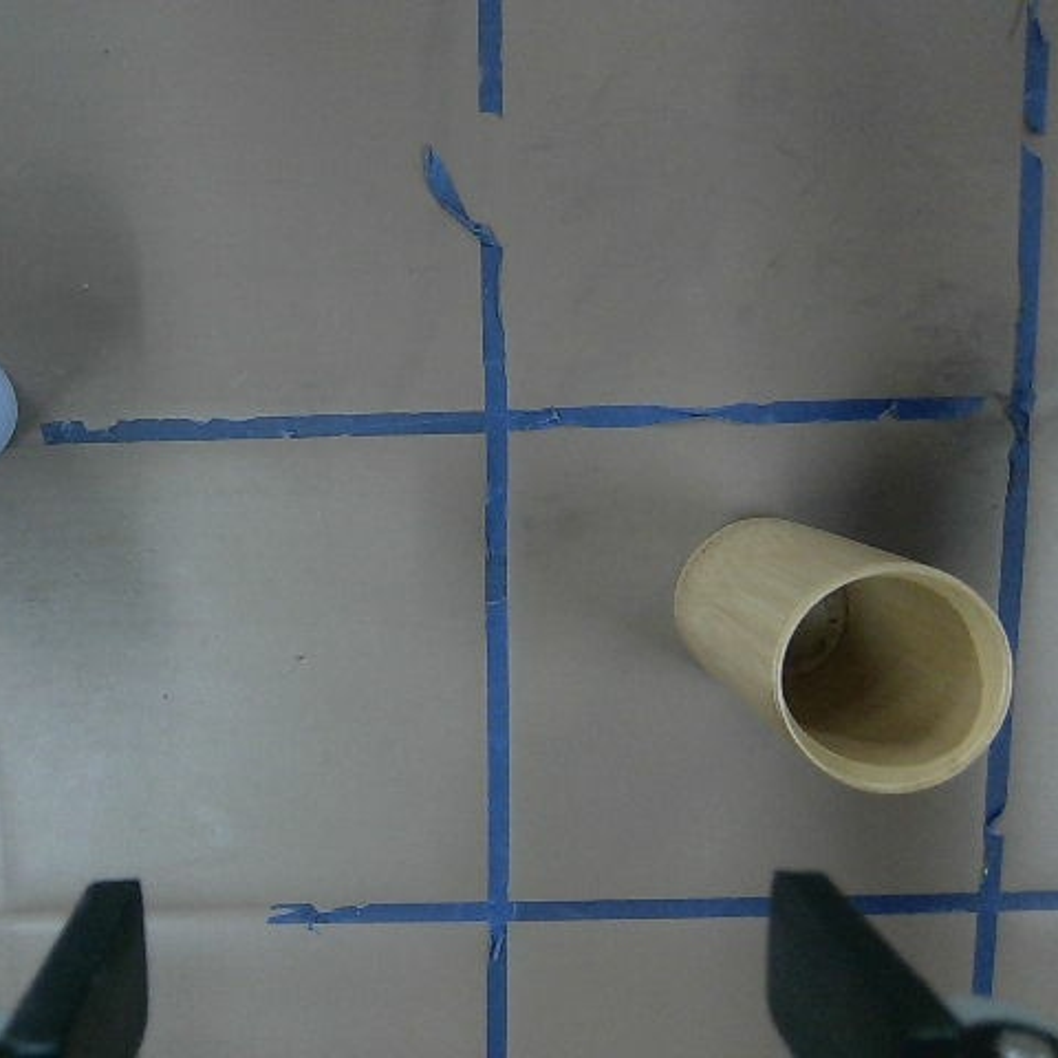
How big is the tan wooden cylinder holder along its longest side? Measure in cm. Roughly is fine.
14 cm

Width of the tan wooden cylinder holder please. Measure in cm. Roughly is fine.
7 cm

